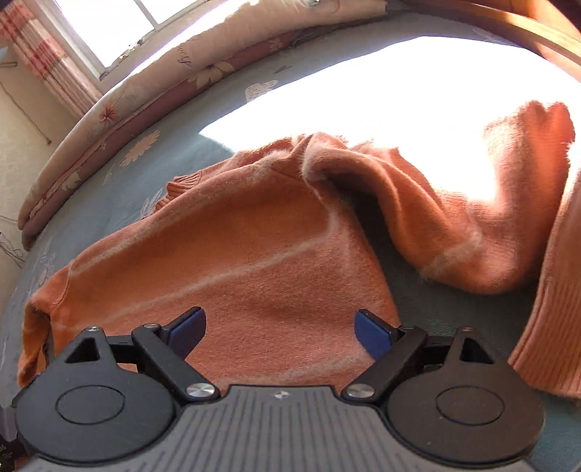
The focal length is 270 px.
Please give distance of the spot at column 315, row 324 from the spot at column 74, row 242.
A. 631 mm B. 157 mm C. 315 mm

A

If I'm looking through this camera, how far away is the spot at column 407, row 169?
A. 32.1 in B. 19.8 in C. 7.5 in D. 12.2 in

C

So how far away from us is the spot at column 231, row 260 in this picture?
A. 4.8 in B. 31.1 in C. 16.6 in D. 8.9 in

D

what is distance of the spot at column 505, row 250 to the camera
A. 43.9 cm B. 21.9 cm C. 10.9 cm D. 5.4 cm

C

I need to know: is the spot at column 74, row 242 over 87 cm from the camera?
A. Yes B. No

B

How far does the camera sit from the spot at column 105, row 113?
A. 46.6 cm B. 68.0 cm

B

